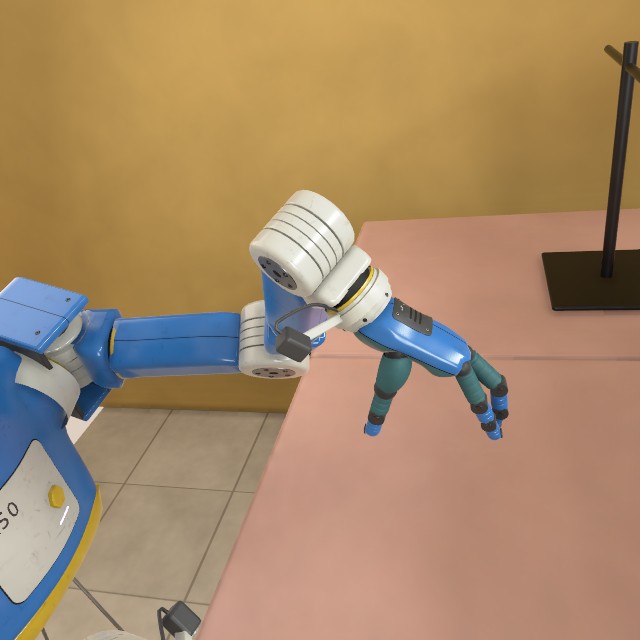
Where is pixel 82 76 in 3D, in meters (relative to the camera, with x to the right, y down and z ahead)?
(-0.782, -0.802, 2.014)

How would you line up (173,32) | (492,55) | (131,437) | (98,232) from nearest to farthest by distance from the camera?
(492,55) < (173,32) < (98,232) < (131,437)

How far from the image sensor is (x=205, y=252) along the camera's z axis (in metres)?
2.27

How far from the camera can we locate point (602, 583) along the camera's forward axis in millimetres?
711

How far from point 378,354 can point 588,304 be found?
1.411 ft

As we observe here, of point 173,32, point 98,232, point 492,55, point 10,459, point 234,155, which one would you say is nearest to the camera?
point 10,459

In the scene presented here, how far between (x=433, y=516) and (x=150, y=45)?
1.71 meters

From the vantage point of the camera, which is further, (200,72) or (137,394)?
(137,394)

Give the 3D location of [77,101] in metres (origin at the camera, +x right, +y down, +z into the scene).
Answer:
(-0.818, -0.737, 2.064)

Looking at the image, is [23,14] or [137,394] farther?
[137,394]

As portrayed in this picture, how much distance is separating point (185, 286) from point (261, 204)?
486 mm

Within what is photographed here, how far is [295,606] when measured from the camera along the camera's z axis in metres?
0.74

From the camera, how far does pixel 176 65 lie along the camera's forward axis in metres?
1.93

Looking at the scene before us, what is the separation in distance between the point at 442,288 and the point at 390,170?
2.334ft

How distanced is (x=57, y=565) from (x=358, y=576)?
0.39 m

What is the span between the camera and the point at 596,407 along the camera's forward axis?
0.97 m

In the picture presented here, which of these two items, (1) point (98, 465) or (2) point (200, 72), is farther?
(1) point (98, 465)

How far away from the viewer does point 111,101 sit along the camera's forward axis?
2.04 metres

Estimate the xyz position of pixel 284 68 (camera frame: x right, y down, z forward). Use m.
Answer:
(-0.108, -0.765, 1.862)

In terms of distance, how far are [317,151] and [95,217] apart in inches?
35.60

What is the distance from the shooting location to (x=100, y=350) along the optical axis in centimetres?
83.5

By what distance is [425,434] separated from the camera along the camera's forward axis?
97.0 cm

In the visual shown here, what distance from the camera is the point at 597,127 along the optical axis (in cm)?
175.9
